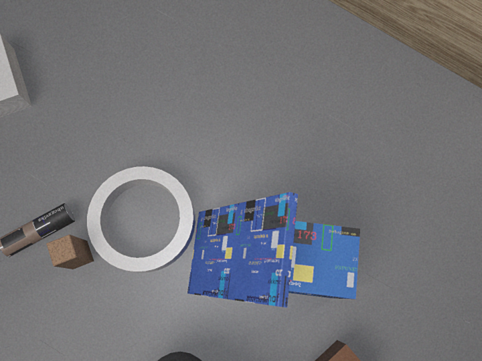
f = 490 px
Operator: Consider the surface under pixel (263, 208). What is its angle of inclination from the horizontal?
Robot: 61°
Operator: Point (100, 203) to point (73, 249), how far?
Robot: 0.06 metres
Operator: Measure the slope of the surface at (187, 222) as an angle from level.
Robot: 0°
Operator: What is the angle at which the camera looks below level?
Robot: 77°
